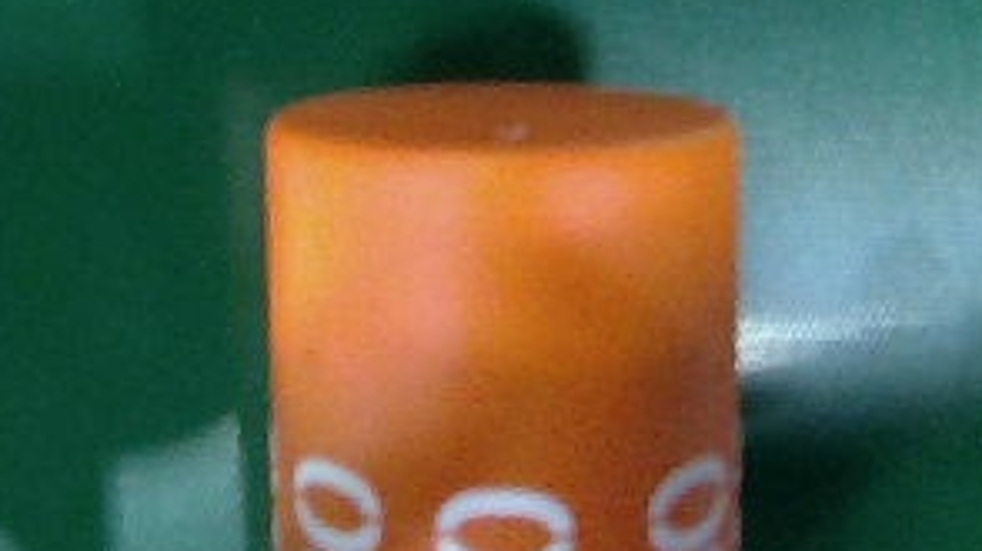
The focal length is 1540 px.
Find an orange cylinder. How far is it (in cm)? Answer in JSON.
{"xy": [502, 262], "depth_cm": 13.2}
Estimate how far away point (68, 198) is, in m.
0.167
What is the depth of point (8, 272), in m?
0.167
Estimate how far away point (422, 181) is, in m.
0.133
